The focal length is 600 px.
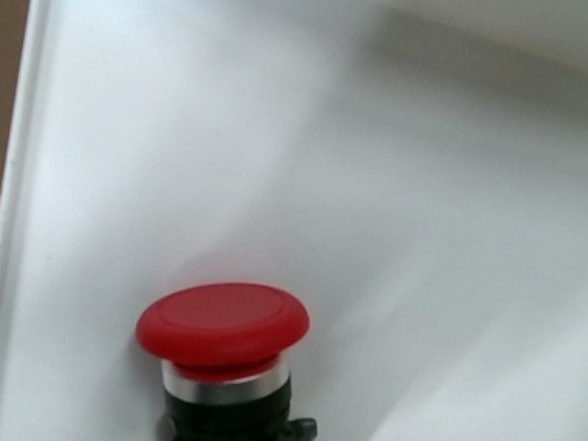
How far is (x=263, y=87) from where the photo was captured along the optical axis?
14.0cm

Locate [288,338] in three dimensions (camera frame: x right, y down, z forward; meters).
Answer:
(-0.001, 0.025, 0.126)

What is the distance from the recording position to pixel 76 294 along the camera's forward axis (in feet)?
0.463

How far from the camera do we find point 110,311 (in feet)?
0.471

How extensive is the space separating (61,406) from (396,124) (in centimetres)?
10.9

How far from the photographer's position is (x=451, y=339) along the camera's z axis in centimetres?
16.3

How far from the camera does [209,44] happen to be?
0.136m

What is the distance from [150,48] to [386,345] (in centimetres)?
9.4

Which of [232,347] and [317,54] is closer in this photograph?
[232,347]

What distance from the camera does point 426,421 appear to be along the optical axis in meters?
0.170

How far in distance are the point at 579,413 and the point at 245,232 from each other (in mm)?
118

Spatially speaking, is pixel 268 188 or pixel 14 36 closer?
pixel 268 188

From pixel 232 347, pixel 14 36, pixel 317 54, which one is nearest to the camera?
pixel 232 347

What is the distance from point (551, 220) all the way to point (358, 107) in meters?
0.062

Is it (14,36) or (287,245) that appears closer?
(287,245)

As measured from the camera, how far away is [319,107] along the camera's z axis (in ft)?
0.471

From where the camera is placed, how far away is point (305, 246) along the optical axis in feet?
0.483

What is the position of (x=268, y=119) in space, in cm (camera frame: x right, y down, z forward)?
(-0.6, -2.3, 14.1)

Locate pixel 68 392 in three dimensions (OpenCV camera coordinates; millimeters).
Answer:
(-56, 43, 145)

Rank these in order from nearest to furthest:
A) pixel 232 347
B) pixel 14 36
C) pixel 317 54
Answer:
pixel 232 347 → pixel 317 54 → pixel 14 36

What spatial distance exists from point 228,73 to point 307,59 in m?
0.019

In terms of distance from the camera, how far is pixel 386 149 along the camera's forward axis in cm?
14.8

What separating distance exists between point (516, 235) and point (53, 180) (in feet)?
0.385
